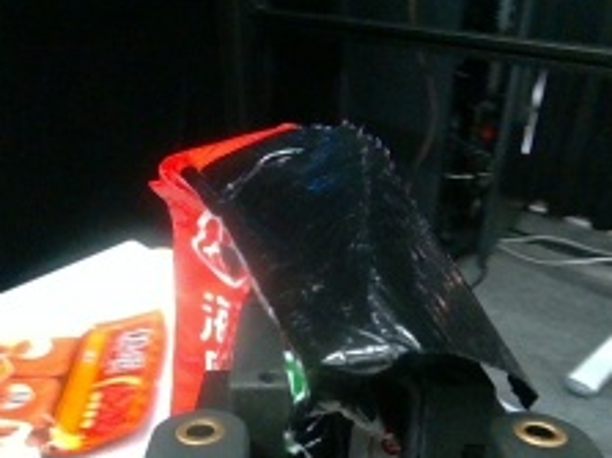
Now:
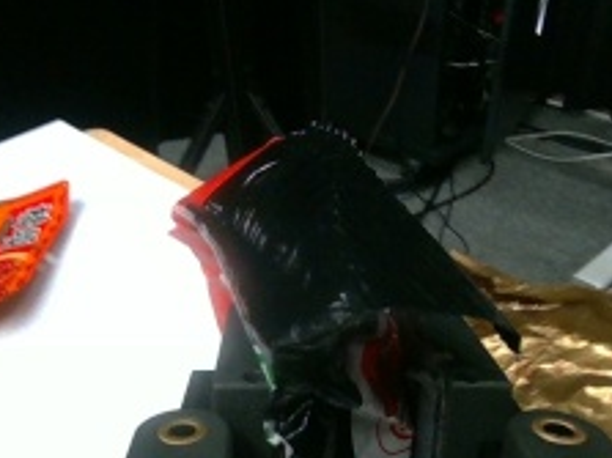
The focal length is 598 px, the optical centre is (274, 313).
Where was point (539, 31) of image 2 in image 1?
[526, 150]
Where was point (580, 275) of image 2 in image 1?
[574, 375]
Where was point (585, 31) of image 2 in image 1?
[565, 148]
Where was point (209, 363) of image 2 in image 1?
out of view
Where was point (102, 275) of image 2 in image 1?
hidden
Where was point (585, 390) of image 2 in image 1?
out of view
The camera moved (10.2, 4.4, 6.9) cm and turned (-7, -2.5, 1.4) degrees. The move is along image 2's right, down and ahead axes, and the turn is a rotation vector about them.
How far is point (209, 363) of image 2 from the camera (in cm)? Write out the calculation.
In image 1: out of view, so can't triangulate
Depth ≈ 39.3 cm
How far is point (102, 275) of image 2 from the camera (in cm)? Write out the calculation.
In image 1: hidden, so can't triangulate
Depth ≈ 47.5 cm
